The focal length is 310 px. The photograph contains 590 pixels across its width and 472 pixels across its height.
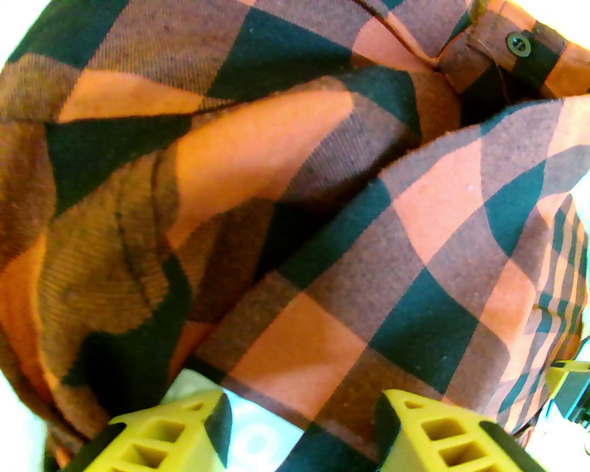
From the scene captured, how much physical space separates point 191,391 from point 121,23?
0.116 meters

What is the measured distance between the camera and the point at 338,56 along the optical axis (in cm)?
9.5

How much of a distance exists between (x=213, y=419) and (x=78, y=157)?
81mm

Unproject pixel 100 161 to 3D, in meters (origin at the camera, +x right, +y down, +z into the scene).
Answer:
(-0.053, -0.023, 0.069)

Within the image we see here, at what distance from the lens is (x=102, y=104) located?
0.217 feet

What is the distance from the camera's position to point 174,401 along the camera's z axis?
0.075 m

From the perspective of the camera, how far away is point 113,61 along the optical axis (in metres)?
0.064

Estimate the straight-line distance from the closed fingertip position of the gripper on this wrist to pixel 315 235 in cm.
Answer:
5.0

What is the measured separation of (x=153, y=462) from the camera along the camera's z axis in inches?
2.15

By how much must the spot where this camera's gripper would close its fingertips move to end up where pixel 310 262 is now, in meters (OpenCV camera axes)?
(0.010, -0.040, 0.004)

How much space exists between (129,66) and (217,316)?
0.081 m

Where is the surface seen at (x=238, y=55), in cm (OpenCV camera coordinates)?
(-1.7, -5.9, 8.1)

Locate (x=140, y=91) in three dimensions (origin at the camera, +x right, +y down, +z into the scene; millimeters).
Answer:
(-43, -43, 70)

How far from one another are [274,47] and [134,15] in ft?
0.160

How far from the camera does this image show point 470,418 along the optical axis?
0.062 metres

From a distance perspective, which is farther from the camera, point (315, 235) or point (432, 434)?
point (315, 235)

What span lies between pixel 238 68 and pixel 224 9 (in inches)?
0.92

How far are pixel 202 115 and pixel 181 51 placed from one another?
0.022 metres

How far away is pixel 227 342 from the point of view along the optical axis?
89 mm

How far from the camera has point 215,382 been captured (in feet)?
0.282

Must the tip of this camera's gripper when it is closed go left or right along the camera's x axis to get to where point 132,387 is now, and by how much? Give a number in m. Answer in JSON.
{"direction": "left", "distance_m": 0.046}

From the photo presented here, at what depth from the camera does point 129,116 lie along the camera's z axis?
7.1 cm

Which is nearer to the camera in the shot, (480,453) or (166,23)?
(480,453)

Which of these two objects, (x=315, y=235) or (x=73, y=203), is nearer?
(x=73, y=203)
